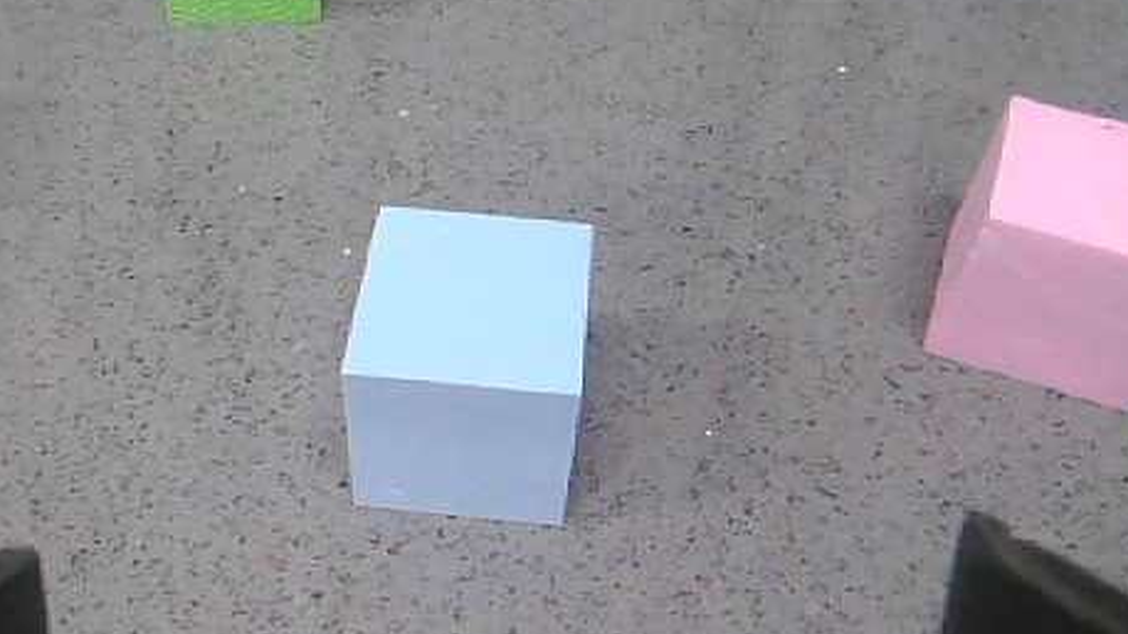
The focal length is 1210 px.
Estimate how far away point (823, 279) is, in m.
0.406
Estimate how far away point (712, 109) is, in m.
0.464
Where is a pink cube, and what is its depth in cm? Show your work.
Position in the image: (1084, 255)
Edge pixels: (1054, 385), (1120, 122)
Apparent size = √((1120 − 1054)² + (385 − 122)²) = 271 px
Actual size ≈ 8.1 cm
Distance from the camera = focal length × actual size / apparent size = 1210 × 8.1 / 271 = 36.2 cm
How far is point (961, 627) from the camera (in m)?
0.095
